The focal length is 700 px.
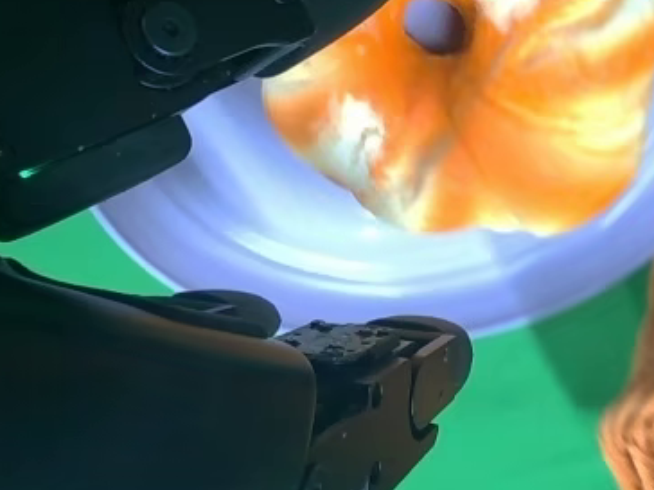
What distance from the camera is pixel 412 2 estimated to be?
6.88 inches

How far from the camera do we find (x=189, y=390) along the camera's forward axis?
66mm

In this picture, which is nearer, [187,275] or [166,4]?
[166,4]

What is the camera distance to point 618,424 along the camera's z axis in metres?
0.212

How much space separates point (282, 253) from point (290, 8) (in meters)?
0.164

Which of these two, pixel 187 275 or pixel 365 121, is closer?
pixel 365 121

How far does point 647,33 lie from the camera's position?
0.527 feet

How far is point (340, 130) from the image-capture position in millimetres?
186

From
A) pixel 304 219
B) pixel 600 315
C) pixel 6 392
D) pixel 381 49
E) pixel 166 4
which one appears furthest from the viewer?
pixel 600 315

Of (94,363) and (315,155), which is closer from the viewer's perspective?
(94,363)

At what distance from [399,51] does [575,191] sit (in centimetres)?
6.0

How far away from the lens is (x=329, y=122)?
0.609ft

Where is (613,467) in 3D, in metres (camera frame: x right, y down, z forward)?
(0.095, 0.073, 0.234)

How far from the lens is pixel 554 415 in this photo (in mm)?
349

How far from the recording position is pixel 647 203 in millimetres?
222

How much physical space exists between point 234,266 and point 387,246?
0.055 meters

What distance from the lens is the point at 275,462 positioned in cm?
7.5

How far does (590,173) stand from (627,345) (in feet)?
0.498

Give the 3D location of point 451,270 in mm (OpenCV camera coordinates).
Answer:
(45, 9, 254)

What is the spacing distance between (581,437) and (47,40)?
356mm

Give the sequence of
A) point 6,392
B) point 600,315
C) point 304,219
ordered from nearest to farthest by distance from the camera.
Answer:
1. point 6,392
2. point 304,219
3. point 600,315

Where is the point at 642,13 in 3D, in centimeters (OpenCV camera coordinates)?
(7.3, -5.4, 15.9)
